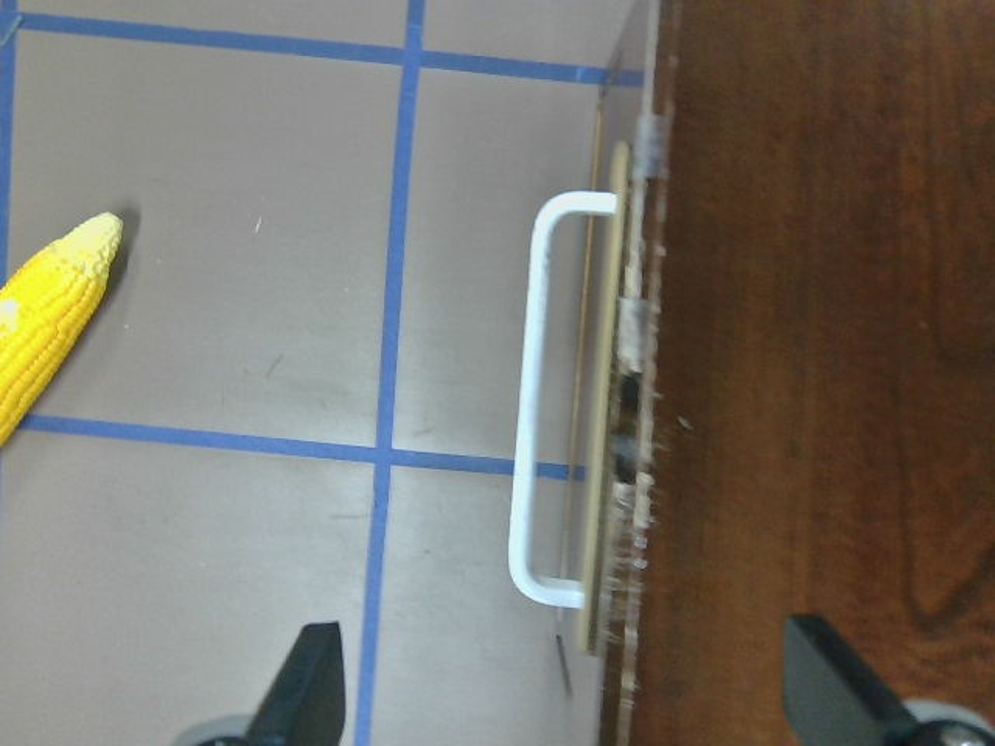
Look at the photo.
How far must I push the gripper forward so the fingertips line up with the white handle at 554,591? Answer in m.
0.131
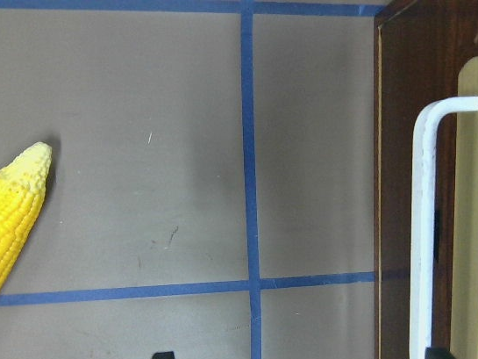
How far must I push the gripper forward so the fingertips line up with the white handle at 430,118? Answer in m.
0.063
